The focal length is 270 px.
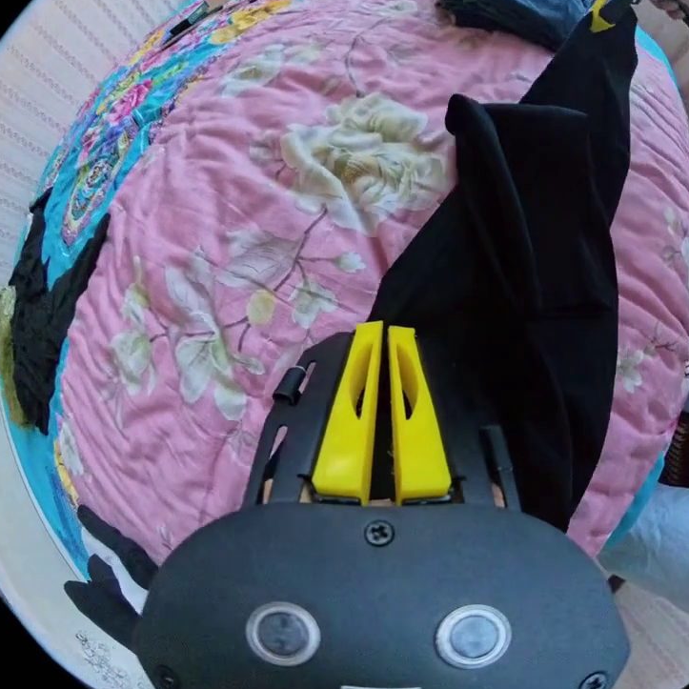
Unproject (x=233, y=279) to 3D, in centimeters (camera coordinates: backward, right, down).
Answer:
(-29.6, -13.2, -7.2)

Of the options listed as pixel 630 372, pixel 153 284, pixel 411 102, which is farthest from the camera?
pixel 153 284

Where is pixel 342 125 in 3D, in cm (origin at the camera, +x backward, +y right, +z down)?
(-26.5, -1.4, -26.9)

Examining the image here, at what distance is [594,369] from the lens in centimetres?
19.8

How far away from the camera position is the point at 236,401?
0.956 feet

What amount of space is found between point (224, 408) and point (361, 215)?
0.260 meters

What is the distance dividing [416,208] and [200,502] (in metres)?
0.438

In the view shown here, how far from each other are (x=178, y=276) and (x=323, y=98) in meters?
0.305

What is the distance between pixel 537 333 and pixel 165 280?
0.443 meters

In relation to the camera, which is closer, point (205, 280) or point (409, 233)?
point (409, 233)

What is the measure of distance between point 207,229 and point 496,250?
1.108ft

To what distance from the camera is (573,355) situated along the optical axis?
20.6 cm

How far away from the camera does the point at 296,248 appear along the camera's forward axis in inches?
11.01

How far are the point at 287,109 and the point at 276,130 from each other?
4.1 centimetres

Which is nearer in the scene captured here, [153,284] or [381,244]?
[381,244]

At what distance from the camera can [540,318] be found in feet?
0.709

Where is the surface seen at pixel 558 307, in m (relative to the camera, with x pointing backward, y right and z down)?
(-0.210, 0.214, -0.034)

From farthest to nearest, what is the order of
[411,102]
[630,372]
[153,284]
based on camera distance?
[153,284] → [411,102] → [630,372]

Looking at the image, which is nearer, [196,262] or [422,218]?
[422,218]

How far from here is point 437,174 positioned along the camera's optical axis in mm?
235

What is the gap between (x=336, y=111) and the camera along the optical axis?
0.875 feet

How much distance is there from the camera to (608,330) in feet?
0.636

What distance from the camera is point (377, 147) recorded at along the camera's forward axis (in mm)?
254
